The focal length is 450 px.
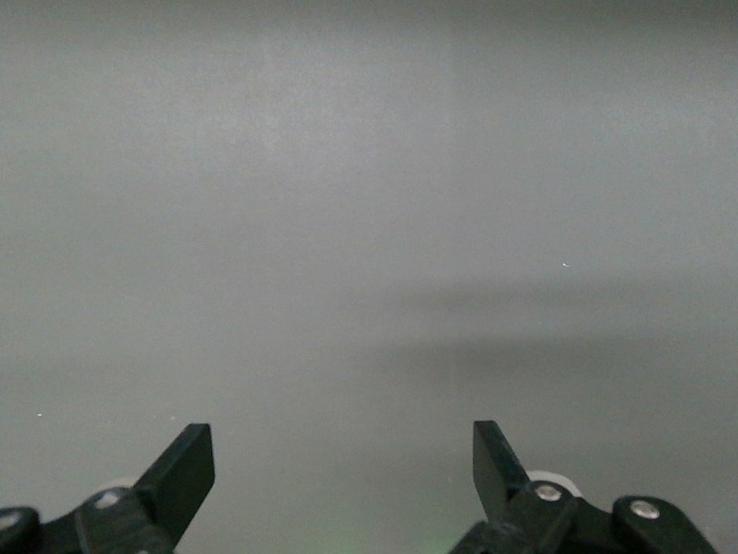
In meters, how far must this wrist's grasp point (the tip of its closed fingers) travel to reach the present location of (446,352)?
0.423

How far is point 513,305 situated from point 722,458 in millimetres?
359

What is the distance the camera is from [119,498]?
0.106 meters

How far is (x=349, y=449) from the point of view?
0.607 m

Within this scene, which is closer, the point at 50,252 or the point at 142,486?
the point at 142,486

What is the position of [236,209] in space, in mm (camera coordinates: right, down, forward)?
(-165, -88, 544)

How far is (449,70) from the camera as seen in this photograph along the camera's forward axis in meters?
0.503

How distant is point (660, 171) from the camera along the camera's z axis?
1.700ft

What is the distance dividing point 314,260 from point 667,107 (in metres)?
0.444

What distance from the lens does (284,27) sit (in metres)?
0.499

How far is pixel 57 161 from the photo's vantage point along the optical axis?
1.766ft

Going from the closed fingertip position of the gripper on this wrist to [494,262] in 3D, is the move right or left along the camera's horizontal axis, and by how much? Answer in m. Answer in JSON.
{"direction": "right", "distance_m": 0.159}

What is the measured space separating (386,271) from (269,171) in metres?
0.186

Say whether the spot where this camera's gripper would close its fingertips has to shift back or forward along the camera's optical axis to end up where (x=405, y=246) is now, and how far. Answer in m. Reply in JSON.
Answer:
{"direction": "forward", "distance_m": 0.382}

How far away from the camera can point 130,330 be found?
581mm

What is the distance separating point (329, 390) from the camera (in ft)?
1.935

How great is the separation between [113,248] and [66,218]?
67 millimetres

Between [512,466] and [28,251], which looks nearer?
[512,466]

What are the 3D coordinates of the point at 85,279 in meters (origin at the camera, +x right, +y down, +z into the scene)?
(-0.368, -0.003, 0.569)

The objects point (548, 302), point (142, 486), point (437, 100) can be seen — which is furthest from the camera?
point (548, 302)

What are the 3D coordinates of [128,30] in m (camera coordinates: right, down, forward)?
(-0.279, -0.287, 0.505)

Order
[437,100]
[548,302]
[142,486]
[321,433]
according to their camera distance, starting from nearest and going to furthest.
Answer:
[142,486]
[437,100]
[548,302]
[321,433]

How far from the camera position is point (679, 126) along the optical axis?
0.507 metres

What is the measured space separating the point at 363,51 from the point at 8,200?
0.472 meters

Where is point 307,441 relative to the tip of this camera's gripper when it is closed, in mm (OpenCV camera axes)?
(-79, 155, 443)

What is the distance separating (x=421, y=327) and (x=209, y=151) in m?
0.335
